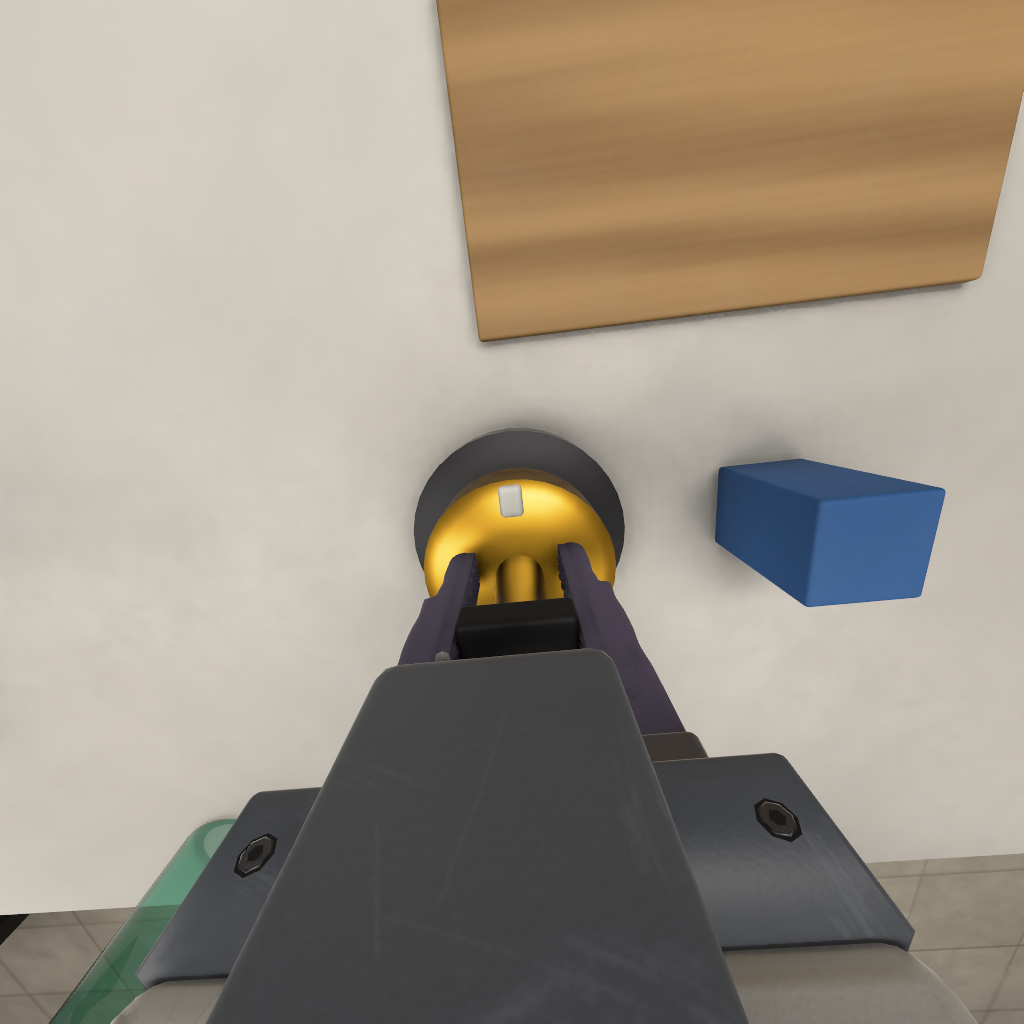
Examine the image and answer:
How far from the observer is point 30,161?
7.25 inches

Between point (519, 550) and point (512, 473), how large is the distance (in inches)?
1.43

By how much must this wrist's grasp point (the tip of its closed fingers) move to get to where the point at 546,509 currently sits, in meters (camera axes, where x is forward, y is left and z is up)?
(-0.007, -0.012, 0.025)

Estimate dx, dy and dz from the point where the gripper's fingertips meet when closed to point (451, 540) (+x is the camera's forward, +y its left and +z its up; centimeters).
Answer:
(-0.3, 3.0, 1.1)

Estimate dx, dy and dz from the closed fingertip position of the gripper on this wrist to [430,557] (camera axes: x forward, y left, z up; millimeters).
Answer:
(2, 40, 3)

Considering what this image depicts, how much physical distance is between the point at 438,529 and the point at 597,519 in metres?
0.071

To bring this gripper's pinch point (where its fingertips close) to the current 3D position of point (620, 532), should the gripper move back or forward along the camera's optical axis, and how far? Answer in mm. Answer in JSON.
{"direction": "forward", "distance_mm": 48}

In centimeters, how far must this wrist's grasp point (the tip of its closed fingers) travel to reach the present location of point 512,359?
11.8

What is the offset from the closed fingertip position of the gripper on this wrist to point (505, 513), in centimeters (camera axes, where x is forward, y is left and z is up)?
(-1.1, 0.5, 2.3)

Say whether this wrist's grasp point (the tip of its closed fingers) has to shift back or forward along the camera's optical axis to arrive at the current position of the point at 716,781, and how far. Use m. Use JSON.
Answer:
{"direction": "back", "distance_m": 0.116}

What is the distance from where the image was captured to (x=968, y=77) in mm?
165

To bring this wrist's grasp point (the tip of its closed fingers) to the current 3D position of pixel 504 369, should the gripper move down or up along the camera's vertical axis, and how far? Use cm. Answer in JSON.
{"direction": "up", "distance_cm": 10.5}

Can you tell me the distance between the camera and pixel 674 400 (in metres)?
0.214

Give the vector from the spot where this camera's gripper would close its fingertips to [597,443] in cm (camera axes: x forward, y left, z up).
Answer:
(5.5, -4.9, 6.5)

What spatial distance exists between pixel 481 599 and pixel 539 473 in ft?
0.216

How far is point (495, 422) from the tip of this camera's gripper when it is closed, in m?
0.094

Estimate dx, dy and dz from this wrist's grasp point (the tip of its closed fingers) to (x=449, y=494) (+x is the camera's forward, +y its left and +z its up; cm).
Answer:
(3.9, 3.8, 3.4)

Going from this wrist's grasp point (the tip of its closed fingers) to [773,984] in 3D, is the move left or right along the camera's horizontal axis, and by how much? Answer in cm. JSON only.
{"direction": "right", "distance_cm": 2.1}

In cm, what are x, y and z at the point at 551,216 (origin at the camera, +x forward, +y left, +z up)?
(18.2, -2.0, 14.6)

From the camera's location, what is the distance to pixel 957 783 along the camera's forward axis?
11.76 inches
